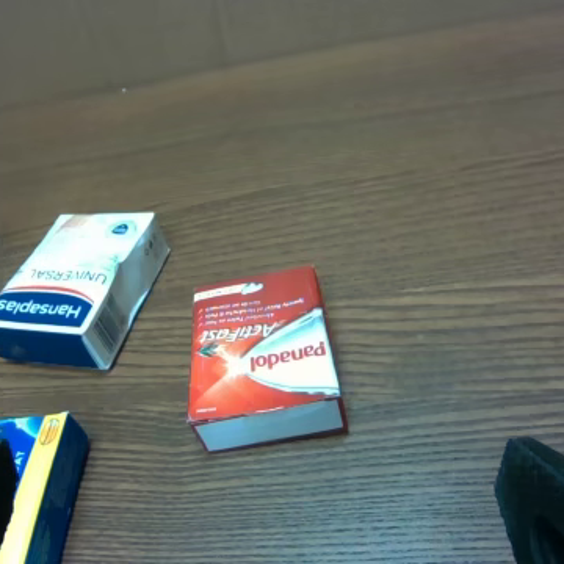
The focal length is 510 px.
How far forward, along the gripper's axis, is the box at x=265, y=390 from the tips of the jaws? approximately 11.9 centimeters
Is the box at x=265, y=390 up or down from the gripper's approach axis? down
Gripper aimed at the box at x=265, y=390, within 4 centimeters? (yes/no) no
